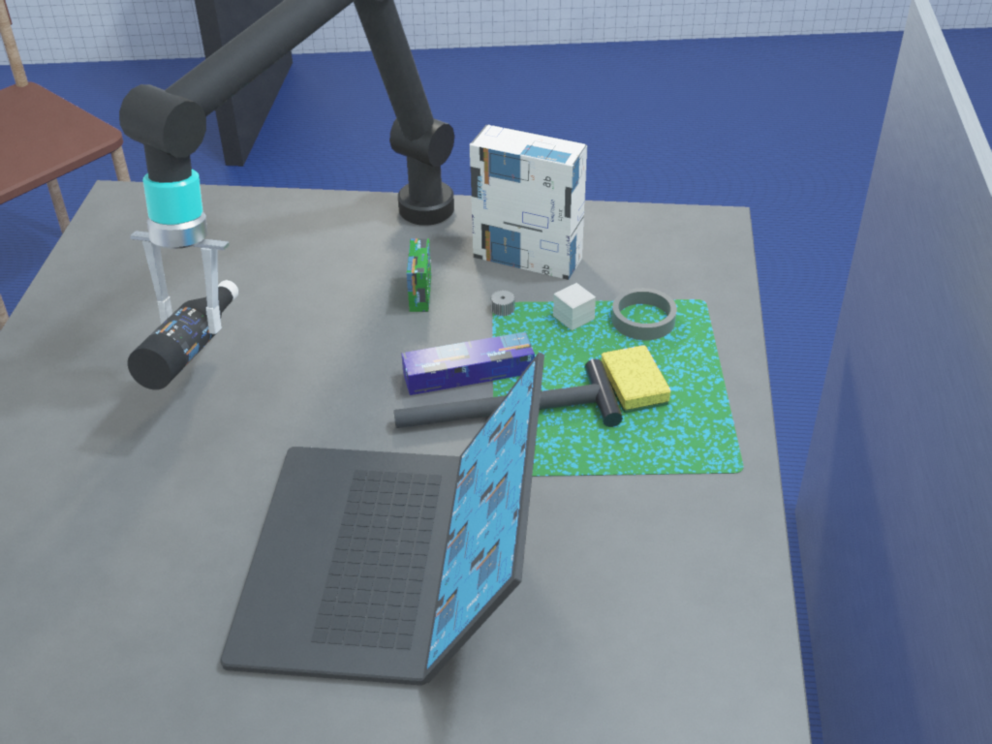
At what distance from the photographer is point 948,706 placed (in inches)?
54.23

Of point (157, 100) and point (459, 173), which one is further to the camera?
point (459, 173)

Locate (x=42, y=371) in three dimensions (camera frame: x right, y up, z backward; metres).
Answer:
(-0.641, 0.001, -1.678)

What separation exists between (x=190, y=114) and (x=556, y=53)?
2.74m

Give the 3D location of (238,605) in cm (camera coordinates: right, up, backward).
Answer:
(-29.2, -26.6, -135.1)

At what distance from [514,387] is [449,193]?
24.08 inches

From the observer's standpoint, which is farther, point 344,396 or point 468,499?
point 344,396

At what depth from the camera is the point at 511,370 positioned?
5.392 ft

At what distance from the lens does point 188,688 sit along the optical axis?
1.28 meters

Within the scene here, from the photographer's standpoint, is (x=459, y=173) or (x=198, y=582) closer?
(x=198, y=582)

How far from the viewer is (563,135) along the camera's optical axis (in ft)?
11.80

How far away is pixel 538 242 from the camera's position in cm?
179.9

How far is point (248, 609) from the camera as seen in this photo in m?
1.35

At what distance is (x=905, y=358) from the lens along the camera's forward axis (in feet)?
5.41

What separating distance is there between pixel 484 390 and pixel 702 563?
401 millimetres

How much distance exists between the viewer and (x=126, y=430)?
158.6 centimetres

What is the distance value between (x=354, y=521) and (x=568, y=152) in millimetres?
630
